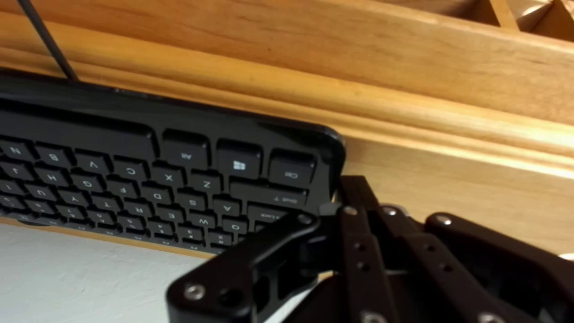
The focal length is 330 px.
Q1. Please determine how far apart the surface at (335, 86) and the keyboard at (165, 165) are. Use centimetres.
A1. Around 9.2 centimetres.

Q2. How far do you reckon the surface at (442, 185) is from the surface at (128, 161)? Use centimetres.
A2. Around 16.4 centimetres.

Q3. Straight-line distance, the surface at (275, 262) to the surface at (476, 227)? Use centimetres.
A3. Around 7.2 centimetres.

Q4. Please estimate how far the surface at (63, 221) lies from the surface at (26, 92). Use centimetres.
A4. Around 11.3 centimetres.

